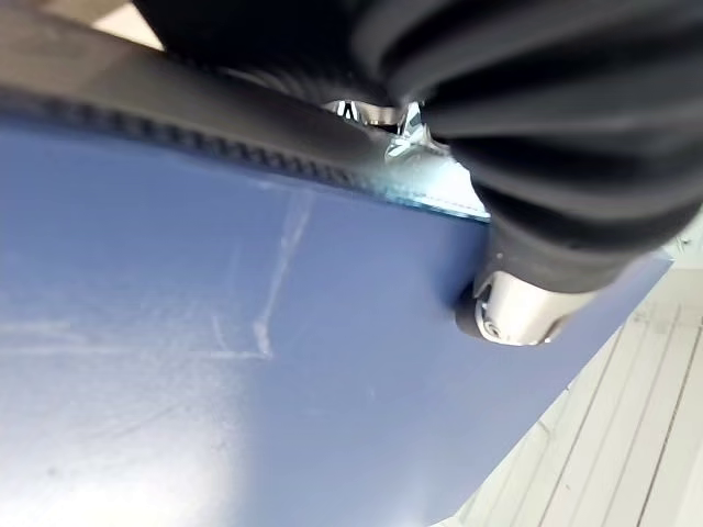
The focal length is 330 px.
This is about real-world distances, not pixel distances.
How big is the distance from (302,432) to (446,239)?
0.232 ft

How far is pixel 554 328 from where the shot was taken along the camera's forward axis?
0.087 metres

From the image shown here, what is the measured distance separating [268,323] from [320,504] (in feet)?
0.347

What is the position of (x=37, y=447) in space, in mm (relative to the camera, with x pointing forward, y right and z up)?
(65, -63, -34)

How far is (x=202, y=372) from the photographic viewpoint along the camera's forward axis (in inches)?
2.81

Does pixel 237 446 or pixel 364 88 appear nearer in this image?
pixel 364 88

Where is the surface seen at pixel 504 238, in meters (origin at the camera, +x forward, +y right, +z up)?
(0.076, 0.033, 0.008)

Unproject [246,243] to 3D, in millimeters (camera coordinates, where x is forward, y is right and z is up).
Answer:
(60, -21, 5)

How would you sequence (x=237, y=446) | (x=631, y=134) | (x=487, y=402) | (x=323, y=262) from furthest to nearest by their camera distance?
(x=487, y=402) → (x=237, y=446) → (x=323, y=262) → (x=631, y=134)

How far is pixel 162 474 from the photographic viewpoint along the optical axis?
0.084 metres

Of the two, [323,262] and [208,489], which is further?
[208,489]

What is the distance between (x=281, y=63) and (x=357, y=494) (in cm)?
16.1

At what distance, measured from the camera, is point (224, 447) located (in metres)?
0.088

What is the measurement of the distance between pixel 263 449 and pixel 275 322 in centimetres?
4.8

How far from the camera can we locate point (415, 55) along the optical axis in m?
0.053

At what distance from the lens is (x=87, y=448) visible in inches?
2.76

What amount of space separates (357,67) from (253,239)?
37 mm

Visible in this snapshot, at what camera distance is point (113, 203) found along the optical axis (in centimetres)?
4.9

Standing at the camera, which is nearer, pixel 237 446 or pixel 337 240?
pixel 337 240

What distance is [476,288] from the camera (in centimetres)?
9.0

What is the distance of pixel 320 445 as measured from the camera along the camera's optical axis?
0.110 metres

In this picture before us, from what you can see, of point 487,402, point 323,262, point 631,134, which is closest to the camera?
point 631,134

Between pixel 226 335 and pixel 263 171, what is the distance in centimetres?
3.5
